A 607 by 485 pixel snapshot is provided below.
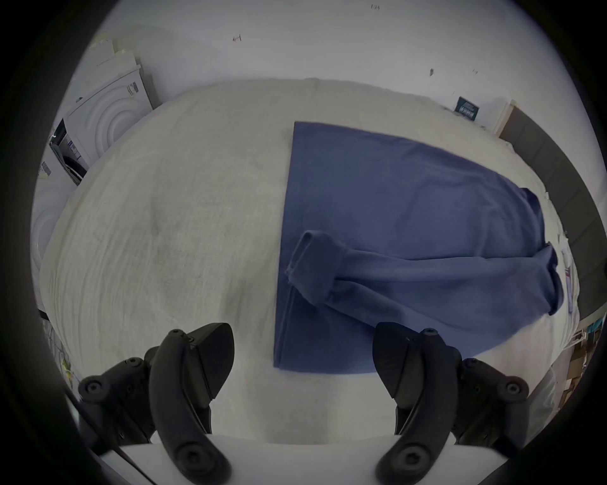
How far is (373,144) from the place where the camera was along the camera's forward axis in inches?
9.92

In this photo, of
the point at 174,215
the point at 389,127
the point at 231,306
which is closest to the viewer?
the point at 231,306

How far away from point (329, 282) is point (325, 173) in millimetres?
136

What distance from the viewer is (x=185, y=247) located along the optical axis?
16.6 cm

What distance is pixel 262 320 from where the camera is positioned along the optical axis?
13.6 cm

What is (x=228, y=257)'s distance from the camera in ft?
0.53

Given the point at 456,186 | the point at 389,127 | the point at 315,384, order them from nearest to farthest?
1. the point at 315,384
2. the point at 456,186
3. the point at 389,127

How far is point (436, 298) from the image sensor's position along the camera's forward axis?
0.15 metres

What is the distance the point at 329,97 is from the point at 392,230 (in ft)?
1.44

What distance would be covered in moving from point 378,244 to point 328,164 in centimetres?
12.6

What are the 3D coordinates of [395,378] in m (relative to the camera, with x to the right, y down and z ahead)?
(0.045, 0.068, 0.065)

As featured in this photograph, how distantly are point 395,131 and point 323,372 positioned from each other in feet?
1.35

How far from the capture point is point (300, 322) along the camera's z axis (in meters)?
0.14

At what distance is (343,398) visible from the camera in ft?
0.35

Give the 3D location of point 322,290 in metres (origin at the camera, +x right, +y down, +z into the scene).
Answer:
(0.015, 0.040, 0.146)

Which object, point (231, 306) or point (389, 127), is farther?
point (389, 127)

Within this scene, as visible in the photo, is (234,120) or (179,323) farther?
(234,120)

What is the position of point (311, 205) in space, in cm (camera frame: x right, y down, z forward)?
(0.8, -4.0, 18.9)

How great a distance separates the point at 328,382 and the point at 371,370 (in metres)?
0.04

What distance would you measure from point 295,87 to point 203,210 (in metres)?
0.56

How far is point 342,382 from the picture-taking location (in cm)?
11.2

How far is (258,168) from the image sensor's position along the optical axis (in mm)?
219

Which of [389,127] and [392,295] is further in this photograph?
[389,127]
